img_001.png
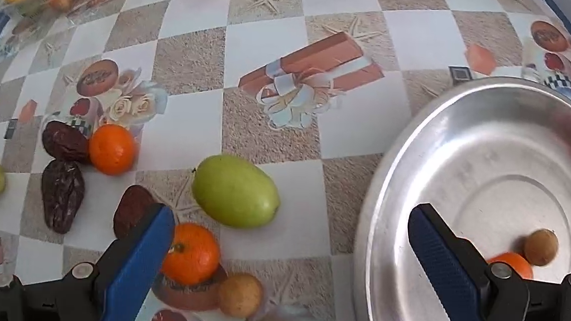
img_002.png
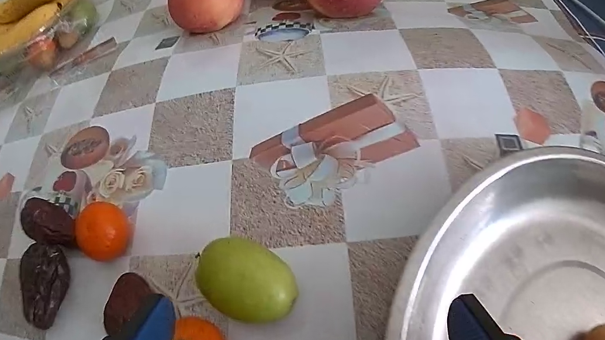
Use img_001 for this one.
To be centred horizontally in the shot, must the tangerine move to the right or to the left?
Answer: right
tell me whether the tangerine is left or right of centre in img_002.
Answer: left
